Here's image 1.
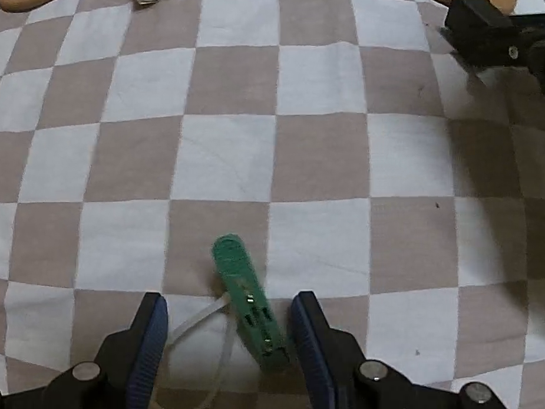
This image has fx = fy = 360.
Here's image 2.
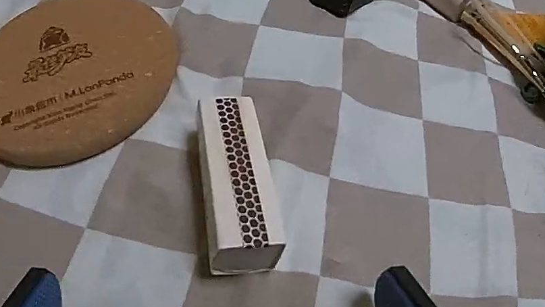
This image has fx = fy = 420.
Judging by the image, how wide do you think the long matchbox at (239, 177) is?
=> approximately 0.8 in
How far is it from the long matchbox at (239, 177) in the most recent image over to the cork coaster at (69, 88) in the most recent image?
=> approximately 3.1 in
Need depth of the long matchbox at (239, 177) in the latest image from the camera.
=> approximately 4.6 in
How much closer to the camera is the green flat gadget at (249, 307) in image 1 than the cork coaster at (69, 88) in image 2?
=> 1.2 in
